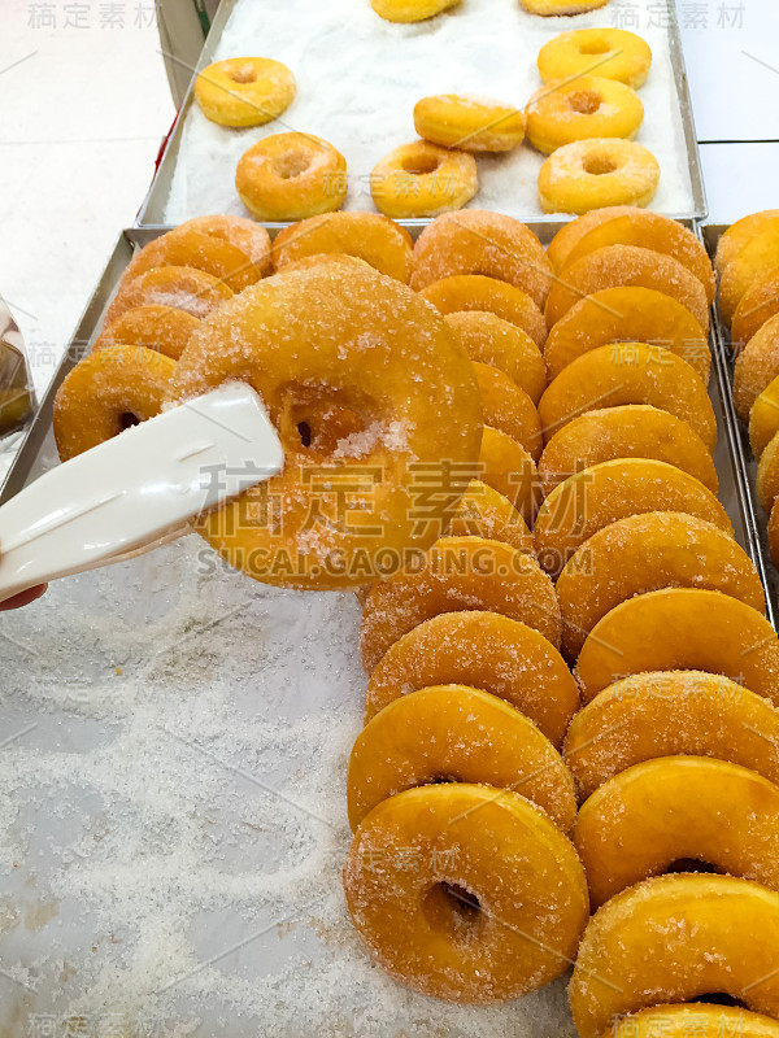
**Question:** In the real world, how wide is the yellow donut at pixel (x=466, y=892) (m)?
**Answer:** That'd be about 0.08 meters.

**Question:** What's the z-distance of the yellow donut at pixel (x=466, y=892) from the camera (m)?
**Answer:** The yellow donut at pixel (x=466, y=892) sits about 0.46 meters away.

